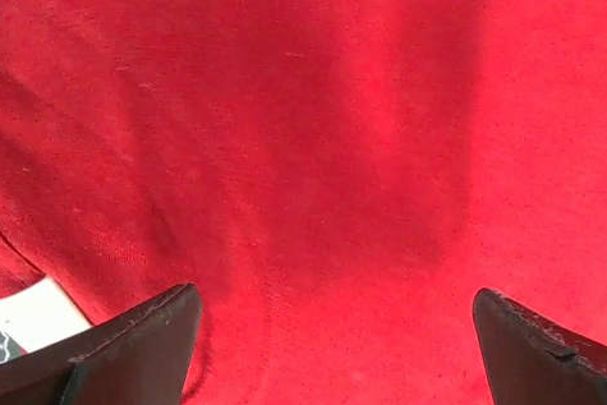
### Which is closer to the manipulator's fingertips, the small white label or the red cloth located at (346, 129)?
the red cloth

